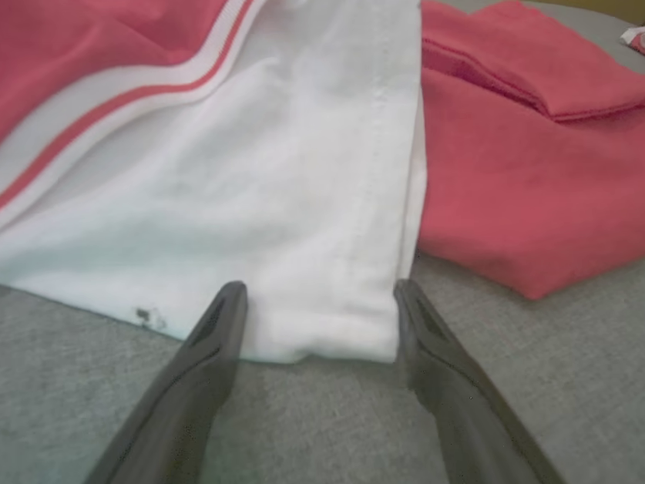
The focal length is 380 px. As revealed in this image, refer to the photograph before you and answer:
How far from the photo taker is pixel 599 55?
0.22 m

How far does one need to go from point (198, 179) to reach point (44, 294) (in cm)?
4.9

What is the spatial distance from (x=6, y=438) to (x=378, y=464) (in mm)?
80

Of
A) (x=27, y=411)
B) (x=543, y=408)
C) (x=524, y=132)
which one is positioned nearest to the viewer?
(x=27, y=411)

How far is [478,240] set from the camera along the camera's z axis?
110 mm

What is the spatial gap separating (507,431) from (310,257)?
0.06 metres

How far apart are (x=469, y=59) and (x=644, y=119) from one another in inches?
4.62

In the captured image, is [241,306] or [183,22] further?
[183,22]

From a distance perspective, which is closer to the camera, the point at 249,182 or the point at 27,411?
the point at 27,411

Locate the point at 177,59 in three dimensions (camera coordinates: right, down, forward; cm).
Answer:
(-4.8, -6.1, 12.7)

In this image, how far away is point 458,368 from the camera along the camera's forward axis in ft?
0.24

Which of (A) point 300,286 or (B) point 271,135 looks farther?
(B) point 271,135

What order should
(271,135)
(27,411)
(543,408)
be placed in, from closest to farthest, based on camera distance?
(27,411), (543,408), (271,135)

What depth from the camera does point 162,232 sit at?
10.1 centimetres

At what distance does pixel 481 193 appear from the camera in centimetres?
12.7

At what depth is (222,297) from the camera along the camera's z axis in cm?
9.1

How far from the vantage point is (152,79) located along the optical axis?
11.8cm

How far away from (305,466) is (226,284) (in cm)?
4.7

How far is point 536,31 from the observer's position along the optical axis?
227 millimetres

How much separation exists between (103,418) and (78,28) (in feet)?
0.36

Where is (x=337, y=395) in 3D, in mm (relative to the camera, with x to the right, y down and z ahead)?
(4, 38, 90)

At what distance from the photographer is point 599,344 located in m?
0.11

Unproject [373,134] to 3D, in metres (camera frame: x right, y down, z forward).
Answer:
(0.016, -0.034, 0.121)
